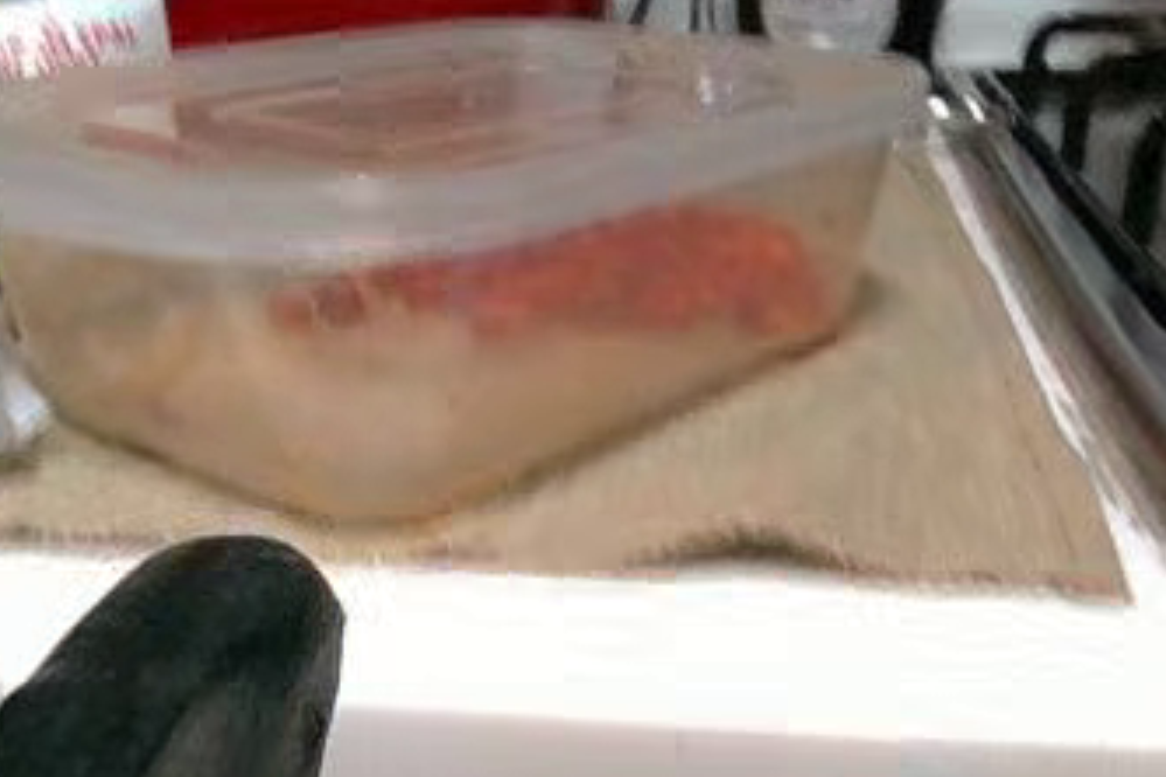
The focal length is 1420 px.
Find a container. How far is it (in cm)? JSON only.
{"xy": [376, 271], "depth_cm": 20.3}
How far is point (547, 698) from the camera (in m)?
0.19
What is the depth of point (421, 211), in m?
0.20
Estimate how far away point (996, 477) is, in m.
0.25
